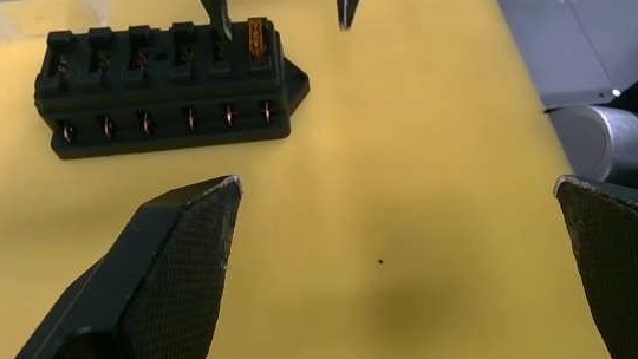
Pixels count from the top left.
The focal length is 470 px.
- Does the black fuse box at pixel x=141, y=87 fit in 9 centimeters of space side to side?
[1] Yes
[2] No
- [1]
